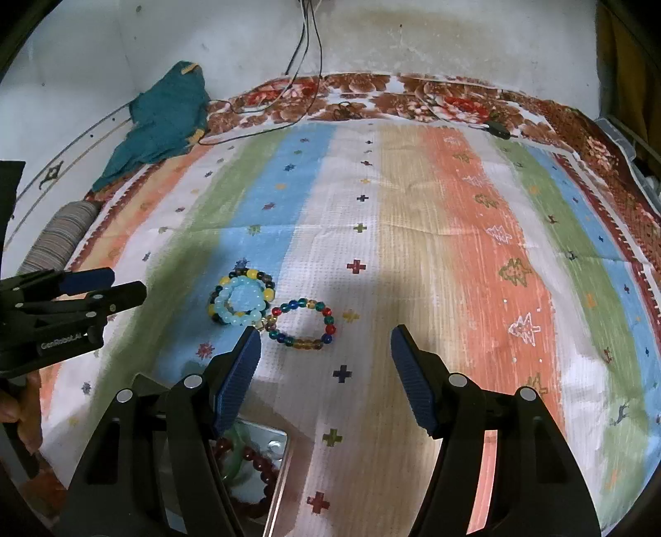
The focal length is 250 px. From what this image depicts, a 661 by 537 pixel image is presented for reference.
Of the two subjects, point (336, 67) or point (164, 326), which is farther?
point (336, 67)

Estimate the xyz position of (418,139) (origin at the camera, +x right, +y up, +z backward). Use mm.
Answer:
(188, 279, -467)

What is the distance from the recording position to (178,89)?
689mm

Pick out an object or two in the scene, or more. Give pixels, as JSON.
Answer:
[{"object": "dark red bead bracelet", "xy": [256, 463]}, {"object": "metal tin", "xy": [277, 450]}]

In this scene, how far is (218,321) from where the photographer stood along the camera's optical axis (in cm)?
25.0

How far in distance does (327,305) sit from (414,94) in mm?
714

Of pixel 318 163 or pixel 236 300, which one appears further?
pixel 318 163

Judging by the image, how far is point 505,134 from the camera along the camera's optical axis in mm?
475

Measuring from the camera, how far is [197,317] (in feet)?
0.835

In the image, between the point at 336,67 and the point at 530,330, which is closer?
the point at 530,330

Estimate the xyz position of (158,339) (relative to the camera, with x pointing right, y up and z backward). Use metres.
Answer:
(-0.197, -0.080, -0.235)

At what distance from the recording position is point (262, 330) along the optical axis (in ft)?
0.782

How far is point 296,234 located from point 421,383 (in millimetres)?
264

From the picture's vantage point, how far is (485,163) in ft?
1.284

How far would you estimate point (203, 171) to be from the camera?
19.15 inches

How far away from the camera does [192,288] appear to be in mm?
281

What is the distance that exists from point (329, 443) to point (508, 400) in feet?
0.496

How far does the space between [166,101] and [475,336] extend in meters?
1.182
